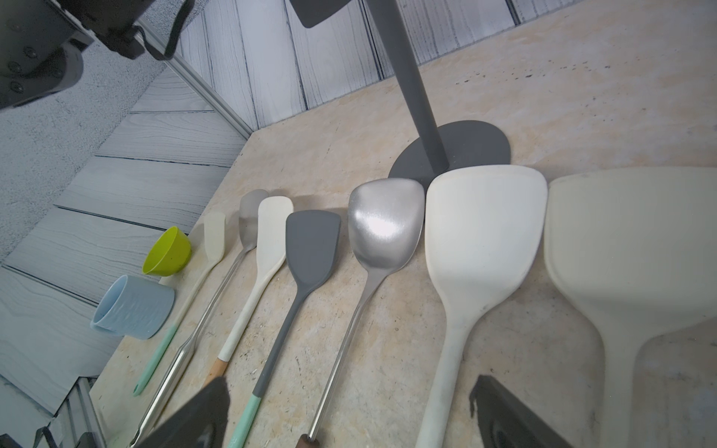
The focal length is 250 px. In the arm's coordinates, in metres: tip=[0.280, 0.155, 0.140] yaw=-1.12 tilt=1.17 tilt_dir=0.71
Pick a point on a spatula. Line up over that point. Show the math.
Spatula: at (631, 235)
Spot straight below the gripper: (443, 408)
Offset right in the image ~ 0.138 m
Offset up in the image ~ 0.080 m
Image right, in the arm's axes = (cos(yaw), sin(yaw)) = (cos(-1.12), sin(-1.12)) = (0.436, -0.900)
Image up, in the arm's axes = (-sin(yaw), cos(yaw)) = (0.900, 0.436)
Move = offset right * image right + offset up * image up = 0.138 * (0.436, -0.900) + 0.080 * (0.900, 0.436) = (0.132, -0.089) m
New position = tip + move = (0.280, 0.155) + (0.132, -0.089) = (0.412, 0.066) m
Distance to move = sqrt(0.132**2 + (-0.089)**2) = 0.159 m
Lined up to begin with (within 0.02 m)? 0.159 >= 0.02, so no
